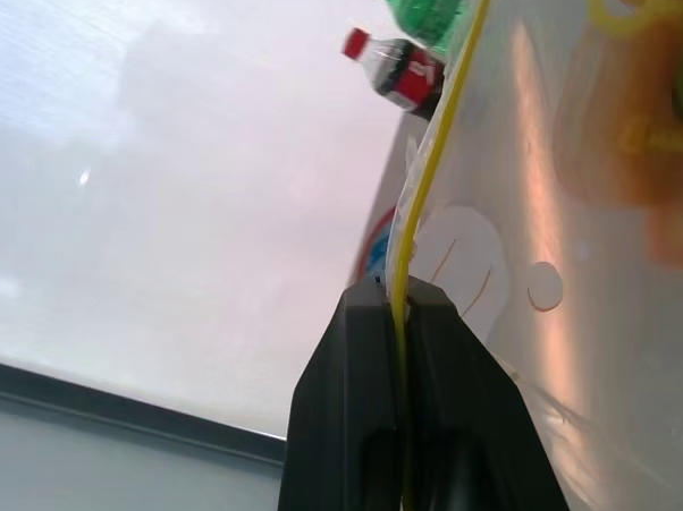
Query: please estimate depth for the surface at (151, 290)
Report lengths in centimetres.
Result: 77.0cm
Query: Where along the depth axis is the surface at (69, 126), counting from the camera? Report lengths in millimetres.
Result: 735mm
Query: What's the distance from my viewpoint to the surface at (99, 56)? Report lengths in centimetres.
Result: 73.4cm
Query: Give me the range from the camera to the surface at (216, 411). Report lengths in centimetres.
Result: 79.6cm
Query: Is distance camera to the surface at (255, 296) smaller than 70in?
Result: Yes
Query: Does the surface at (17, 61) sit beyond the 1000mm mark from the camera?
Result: No
